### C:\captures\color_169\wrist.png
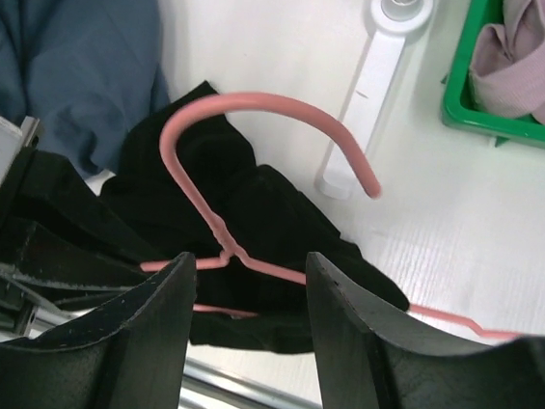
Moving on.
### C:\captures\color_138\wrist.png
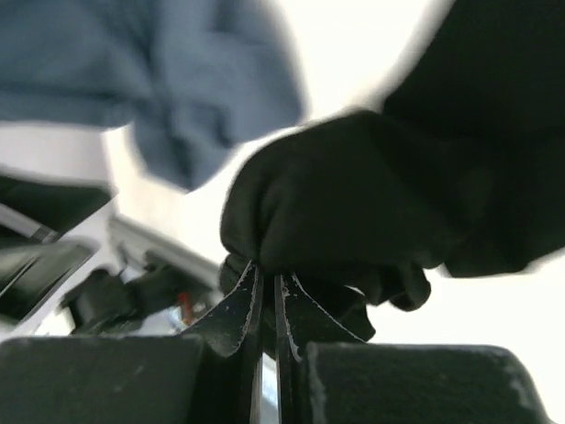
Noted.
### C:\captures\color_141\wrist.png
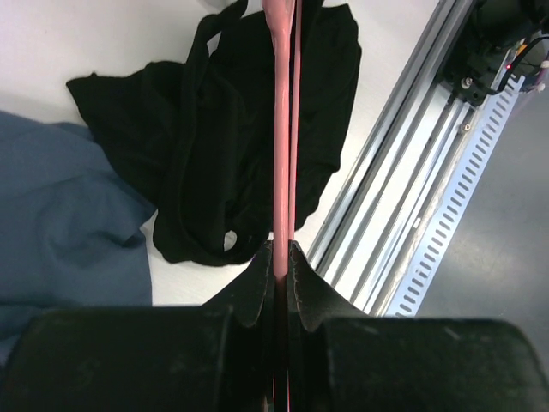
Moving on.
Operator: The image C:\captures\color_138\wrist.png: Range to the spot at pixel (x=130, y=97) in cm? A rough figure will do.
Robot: Approximately 39 centimeters
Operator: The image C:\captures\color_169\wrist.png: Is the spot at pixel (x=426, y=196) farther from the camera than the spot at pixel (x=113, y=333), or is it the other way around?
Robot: The spot at pixel (x=426, y=196)
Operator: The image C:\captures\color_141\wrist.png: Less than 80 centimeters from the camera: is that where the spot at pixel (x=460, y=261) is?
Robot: Yes
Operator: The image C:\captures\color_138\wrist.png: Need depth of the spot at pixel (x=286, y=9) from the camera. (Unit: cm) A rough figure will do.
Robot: Approximately 28 centimeters
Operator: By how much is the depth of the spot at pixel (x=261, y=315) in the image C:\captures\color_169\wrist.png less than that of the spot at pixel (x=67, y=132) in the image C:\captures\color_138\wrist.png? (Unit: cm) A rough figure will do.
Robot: 38 centimeters
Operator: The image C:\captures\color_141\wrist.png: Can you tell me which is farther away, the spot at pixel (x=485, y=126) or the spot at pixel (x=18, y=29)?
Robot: The spot at pixel (x=485, y=126)
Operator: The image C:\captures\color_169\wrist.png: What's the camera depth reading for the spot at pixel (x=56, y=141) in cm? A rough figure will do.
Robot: Approximately 37 centimeters
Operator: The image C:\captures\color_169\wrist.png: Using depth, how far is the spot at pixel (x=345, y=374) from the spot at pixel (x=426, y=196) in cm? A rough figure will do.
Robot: Approximately 30 centimeters
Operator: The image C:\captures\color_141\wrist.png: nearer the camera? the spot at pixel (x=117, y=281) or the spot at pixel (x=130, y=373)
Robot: The spot at pixel (x=130, y=373)
